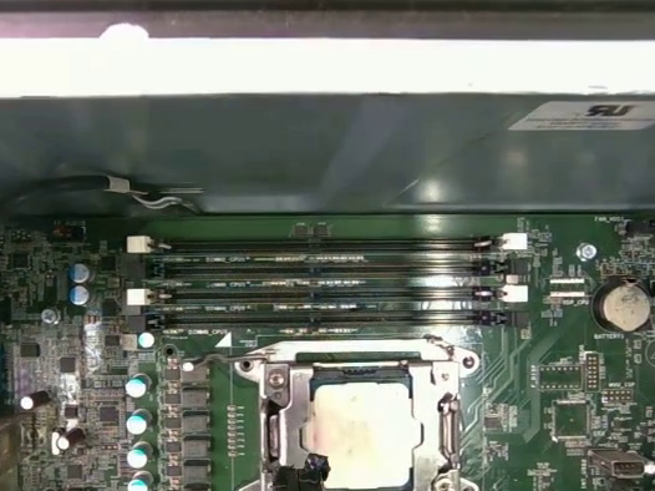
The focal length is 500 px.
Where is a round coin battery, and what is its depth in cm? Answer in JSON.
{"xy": [620, 305], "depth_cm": 20.7}
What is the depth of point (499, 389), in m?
0.213
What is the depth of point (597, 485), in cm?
21.4
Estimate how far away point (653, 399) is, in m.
0.214
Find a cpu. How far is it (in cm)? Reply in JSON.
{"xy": [362, 426], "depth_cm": 20.3}
